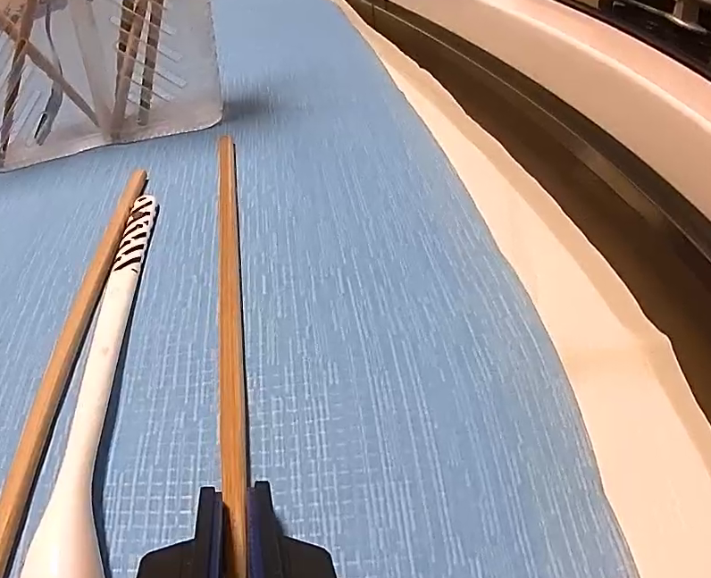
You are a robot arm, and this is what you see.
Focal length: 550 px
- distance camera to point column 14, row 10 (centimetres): 21.4
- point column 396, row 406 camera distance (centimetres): 14.9
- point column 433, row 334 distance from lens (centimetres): 17.1
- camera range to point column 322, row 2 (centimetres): 52.9
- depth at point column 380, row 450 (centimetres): 13.8
